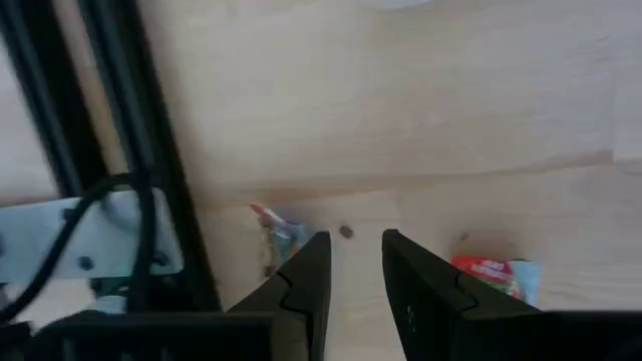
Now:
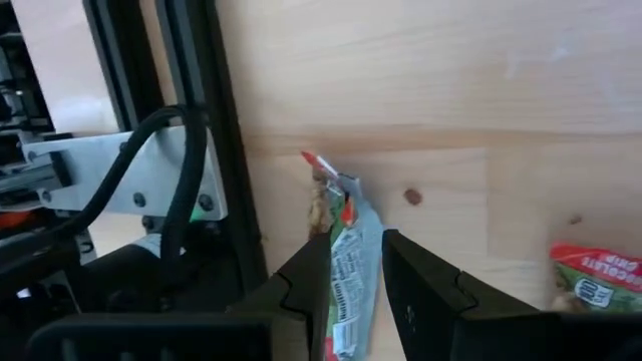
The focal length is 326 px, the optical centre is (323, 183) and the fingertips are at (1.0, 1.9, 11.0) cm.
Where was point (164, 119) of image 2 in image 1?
[112, 185]
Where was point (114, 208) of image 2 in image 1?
[58, 274]
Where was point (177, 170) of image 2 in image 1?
[126, 231]
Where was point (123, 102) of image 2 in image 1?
[65, 170]
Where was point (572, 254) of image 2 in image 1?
[463, 262]
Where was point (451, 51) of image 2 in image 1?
[362, 118]
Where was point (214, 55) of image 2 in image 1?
[159, 122]
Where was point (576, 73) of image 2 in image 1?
[449, 134]
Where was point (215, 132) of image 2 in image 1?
[166, 192]
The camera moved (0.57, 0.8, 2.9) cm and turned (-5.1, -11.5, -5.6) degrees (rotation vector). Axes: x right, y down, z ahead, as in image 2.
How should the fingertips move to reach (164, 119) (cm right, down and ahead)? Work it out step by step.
Same point in image 1: (112, 185)
Lens distortion: small
Corrected for the turn = (112, 185) rotated by (5.1, 11.5, 5.6) degrees = (196, 141)
Parallax in x = 196 − 164 = 32 px
Pixels from centre = 196 − 323 = -127 px
Depth = (focal length × move right − pixels from centre × move ahead) ÷ parallax = (326 × 0.57 − (-127) × 2.9) ÷ 32 = (185.82 − (-368.3)) ÷ 32 = 554.12 ÷ 32 = 17.3 cm
Right of the camera ≈ -8.6 cm
Down from the camera ≈ -3.4 cm
Offset = (right, down, depth) − fingertips = (-8.6, -3.4, 17.3) − (1.0, 1.9, 11.0) = (-9.6, -5.3, 6.3) cm
Would closing now pinch that exact spot? no
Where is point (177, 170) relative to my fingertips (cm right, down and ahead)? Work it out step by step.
Same point in image 1: (126, 231)
Lens distortion: small
Corrected for the turn = (126, 231) rotated by (5.1, 11.5, 5.6) degrees = (206, 184)
Parallax in x = 206 − 177 = 29 px
Pixels from centre = 206 − 323 = -117 px
Depth = (focal length × move right − pixels from centre × move ahead) ÷ parallax = (326 × 0.57 − (-117) × 2.9) ÷ 29 = (185.82 − (-339.3)) ÷ 29 = 525.12 ÷ 29 = 18.1 cm
Right of the camera = (x − centre x) × depth ÷ focal length = (177 − 323) × 18.1 ÷ 326 = -8.1 cm
Down from the camera = (y − centre y) × depth ÷ focal length = (170 − 183) × 18.1 ÷ 326 = -0.7 cm
Offset = (right, down, depth) − fingertips = (-8.1, -0.7, 18.1) − (1.0, 1.9, 11.0) = (-9.1, -2.6, 7.1) cm
Would closing now pinch that exact spot? no
